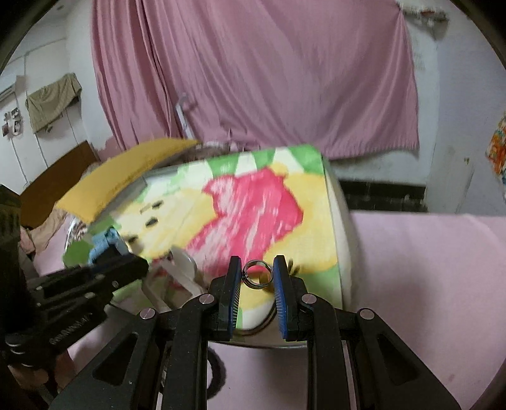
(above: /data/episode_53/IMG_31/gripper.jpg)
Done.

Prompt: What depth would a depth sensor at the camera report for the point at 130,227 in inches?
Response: Around 10.3 inches.

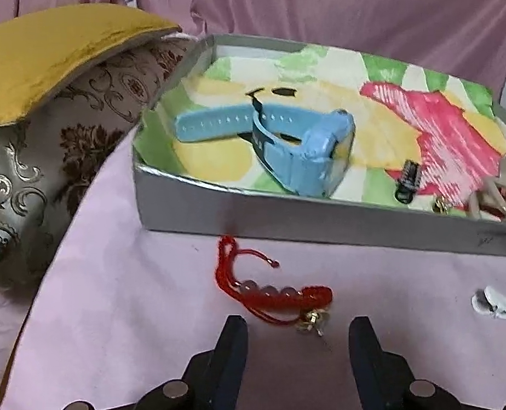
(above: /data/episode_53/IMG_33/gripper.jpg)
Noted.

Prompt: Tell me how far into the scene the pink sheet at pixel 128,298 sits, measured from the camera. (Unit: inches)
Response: Around 5.1 inches.

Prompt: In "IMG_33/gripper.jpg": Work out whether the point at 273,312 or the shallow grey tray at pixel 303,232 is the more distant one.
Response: The shallow grey tray at pixel 303,232.

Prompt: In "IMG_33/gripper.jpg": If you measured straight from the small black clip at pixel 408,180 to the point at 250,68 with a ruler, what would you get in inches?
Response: Around 7.6 inches.

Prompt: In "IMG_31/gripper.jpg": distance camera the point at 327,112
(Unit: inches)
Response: Around 38.0 inches.

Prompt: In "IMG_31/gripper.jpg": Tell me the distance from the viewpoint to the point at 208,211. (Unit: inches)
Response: Around 10.0 inches.

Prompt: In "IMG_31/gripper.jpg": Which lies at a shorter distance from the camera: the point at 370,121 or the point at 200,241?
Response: The point at 200,241.

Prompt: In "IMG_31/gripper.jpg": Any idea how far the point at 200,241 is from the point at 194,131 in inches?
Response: Around 51.1 inches.

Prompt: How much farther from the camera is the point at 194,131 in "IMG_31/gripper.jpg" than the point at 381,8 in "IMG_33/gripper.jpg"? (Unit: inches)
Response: 10.6 inches.

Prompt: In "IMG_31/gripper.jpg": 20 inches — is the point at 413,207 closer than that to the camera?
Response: No.

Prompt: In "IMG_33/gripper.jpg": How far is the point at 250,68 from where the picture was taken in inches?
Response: Around 12.4 inches.

